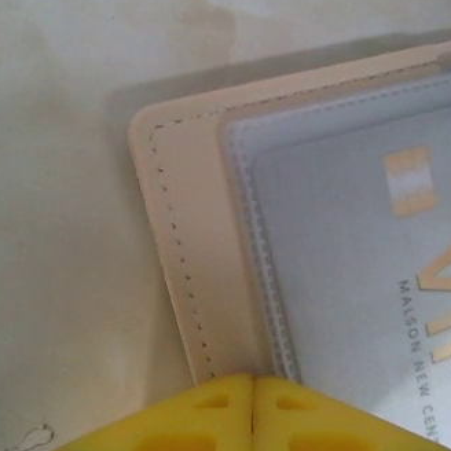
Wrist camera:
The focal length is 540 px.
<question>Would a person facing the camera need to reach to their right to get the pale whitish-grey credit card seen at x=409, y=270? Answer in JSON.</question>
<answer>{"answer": "no"}</answer>
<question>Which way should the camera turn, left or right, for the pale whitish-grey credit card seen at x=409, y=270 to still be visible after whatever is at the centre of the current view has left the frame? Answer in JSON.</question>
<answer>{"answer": "right"}</answer>
